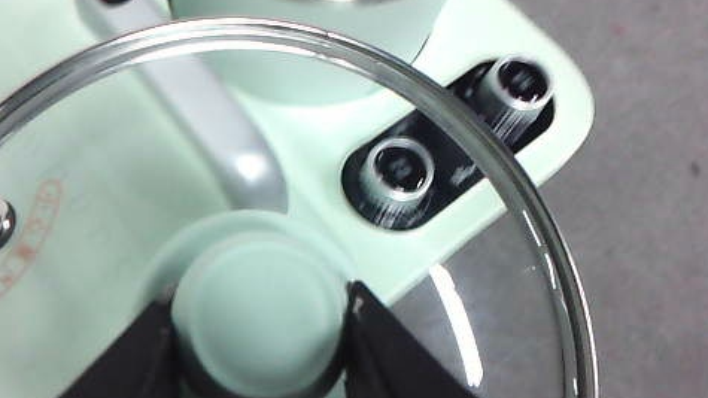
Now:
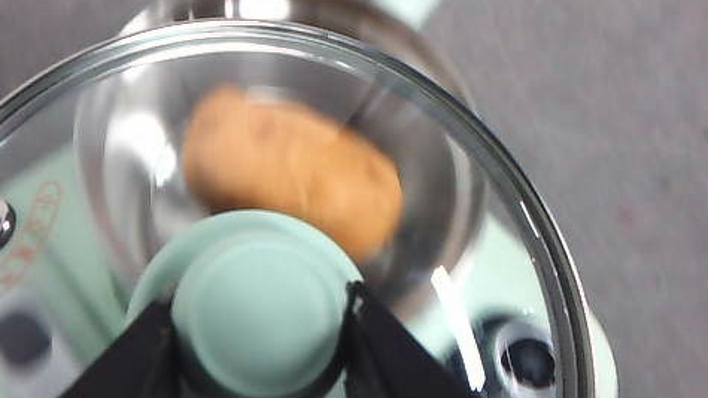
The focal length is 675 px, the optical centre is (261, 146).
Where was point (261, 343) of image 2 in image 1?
moved
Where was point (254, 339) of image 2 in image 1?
moved
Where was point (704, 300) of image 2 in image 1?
[681, 95]
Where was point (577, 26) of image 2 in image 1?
out of view
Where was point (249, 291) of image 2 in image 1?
moved
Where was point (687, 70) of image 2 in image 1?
out of view
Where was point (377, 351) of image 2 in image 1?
on the gripper
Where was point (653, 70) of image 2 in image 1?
out of view
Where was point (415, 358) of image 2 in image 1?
on the gripper
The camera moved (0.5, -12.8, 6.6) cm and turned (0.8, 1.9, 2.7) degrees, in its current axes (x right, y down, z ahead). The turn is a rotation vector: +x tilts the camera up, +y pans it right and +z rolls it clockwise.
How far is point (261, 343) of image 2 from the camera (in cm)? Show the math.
Match in image 1: it moved, so can't triangulate
Estimated depth ≈ 10.4 cm
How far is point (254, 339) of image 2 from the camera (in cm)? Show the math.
Match in image 1: it moved, so can't triangulate
Estimated depth ≈ 10.4 cm
